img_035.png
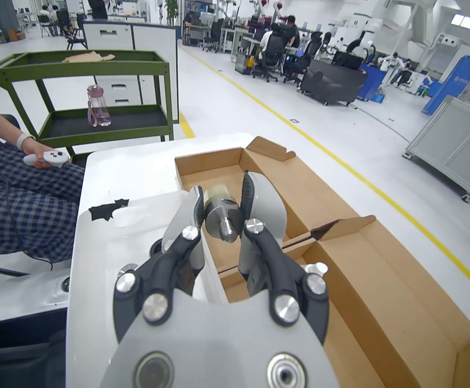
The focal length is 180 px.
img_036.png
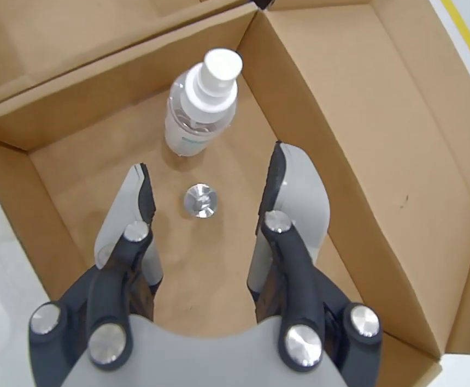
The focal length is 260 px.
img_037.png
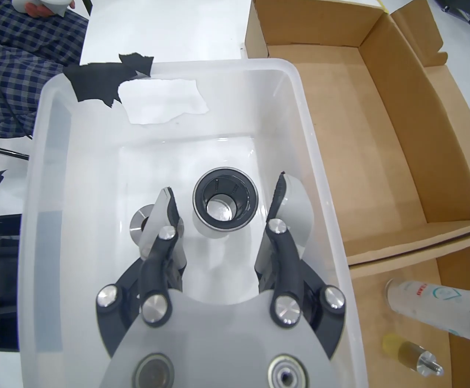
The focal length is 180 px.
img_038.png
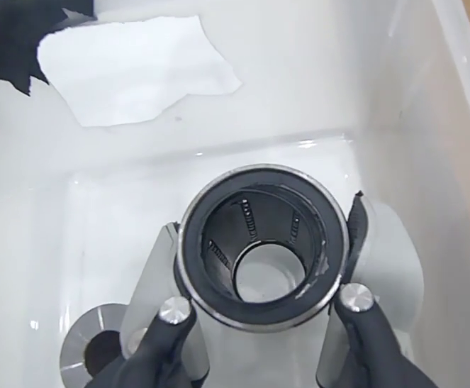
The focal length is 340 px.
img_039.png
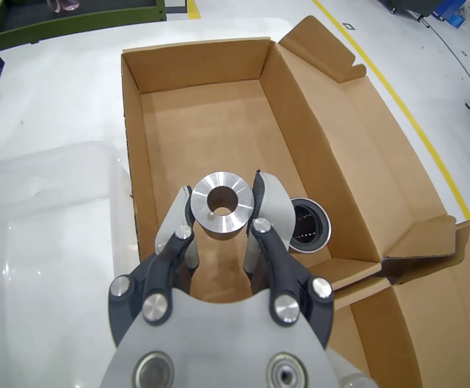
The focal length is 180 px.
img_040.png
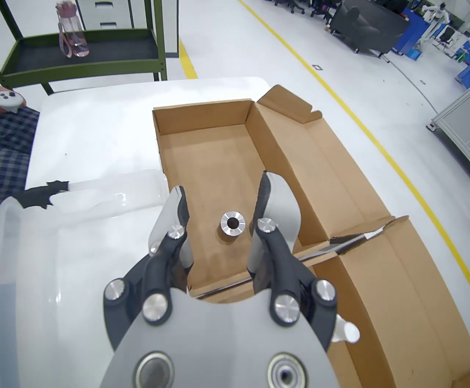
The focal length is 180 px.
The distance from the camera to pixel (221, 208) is 0.33 meters.
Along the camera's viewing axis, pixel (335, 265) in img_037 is 0.11 meters out.
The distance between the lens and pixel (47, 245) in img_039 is 0.20 meters.
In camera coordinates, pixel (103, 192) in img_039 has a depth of 0.21 meters.
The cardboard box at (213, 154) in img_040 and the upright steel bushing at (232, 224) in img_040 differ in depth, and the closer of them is the upright steel bushing.
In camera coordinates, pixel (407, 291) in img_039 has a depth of 0.15 meters.
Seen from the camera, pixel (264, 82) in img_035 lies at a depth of 4.08 meters.
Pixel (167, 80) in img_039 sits 0.26 meters from the camera.
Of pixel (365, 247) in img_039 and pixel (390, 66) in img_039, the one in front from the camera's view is pixel (365, 247) in img_039.
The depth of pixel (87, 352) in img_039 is 0.17 meters.
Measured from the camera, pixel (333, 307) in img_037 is 0.07 meters away.
